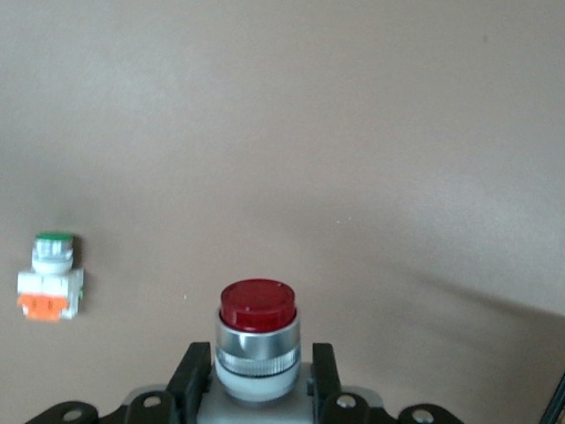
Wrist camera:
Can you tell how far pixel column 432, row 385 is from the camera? 37.1 centimetres or so.
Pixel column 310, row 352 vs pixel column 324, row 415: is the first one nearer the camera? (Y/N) N
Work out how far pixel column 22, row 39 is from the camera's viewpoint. Close to 31.8 centimetres.
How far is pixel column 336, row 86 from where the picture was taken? The camera is 33.2 centimetres from pixel column 336, row 86.
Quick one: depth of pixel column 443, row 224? 35.1 centimetres, roughly.
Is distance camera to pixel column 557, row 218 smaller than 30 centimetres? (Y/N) N
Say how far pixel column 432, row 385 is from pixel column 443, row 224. Looks like 14.3 centimetres.
